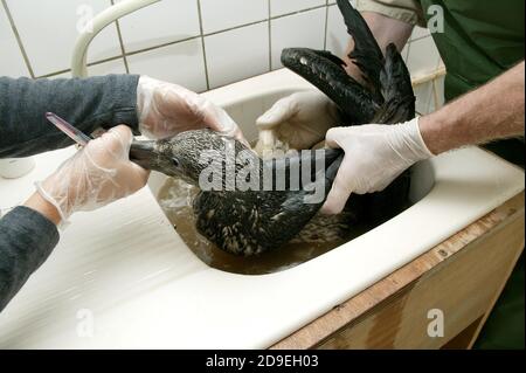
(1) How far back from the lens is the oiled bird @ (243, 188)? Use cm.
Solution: ~75.3 cm.
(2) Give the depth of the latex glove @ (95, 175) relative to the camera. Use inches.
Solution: ~27.7 in.
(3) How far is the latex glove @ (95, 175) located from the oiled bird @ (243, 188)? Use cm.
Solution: ~19.9 cm.
